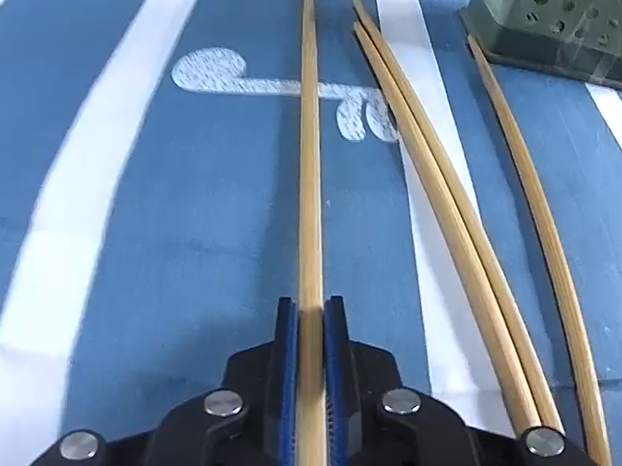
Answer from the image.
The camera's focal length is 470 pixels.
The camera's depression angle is 56°.
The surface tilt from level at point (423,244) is 0°.
